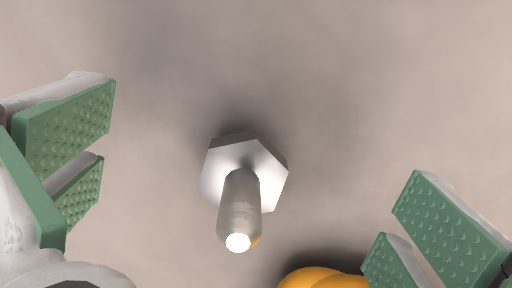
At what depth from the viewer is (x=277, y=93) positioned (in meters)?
0.16

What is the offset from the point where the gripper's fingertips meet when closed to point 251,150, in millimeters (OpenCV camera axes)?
(-1, -13, 11)

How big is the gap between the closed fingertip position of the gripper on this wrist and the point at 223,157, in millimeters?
20

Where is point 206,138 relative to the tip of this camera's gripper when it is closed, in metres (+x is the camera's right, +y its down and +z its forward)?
(-0.024, -0.019, 0.038)

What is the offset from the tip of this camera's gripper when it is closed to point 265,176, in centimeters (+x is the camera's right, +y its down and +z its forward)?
(0.5, -0.2, 1.4)

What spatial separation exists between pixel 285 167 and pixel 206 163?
3.4cm

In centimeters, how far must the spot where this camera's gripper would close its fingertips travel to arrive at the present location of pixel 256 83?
5.3

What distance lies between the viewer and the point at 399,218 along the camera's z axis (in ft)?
0.41

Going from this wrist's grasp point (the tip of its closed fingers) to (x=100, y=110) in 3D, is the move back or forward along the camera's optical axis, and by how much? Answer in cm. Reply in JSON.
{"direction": "back", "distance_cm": 2.1}

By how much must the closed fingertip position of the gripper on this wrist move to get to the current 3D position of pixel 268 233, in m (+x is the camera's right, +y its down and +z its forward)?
(0.008, 0.035, 0.060)

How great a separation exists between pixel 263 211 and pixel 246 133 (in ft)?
0.12

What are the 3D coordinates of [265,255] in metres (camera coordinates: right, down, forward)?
(0.006, 0.065, 0.194)

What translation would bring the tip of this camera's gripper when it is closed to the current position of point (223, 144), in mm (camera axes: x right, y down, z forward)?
(-13, -16, 13)

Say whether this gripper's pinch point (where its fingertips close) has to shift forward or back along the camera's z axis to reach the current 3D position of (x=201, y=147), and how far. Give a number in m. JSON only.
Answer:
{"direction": "forward", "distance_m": 0.040}

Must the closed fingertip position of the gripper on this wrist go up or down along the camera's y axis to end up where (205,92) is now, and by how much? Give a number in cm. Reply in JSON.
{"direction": "up", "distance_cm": 4.0}

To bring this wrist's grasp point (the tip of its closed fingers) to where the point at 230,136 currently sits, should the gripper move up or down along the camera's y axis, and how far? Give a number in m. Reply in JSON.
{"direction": "up", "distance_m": 0.019}

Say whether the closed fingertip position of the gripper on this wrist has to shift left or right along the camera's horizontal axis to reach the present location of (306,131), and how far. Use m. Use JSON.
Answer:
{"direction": "right", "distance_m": 0.026}

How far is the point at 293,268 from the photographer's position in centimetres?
19.7

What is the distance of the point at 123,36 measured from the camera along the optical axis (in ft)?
0.48

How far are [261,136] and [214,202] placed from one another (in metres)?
0.04
